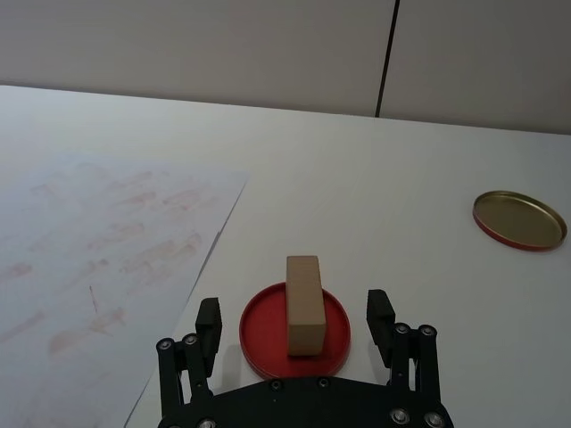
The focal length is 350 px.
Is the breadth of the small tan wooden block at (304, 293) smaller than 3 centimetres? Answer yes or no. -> Yes
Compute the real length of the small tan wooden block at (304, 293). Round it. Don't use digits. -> Five centimetres
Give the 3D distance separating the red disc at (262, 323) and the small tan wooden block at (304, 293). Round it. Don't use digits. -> Four centimetres
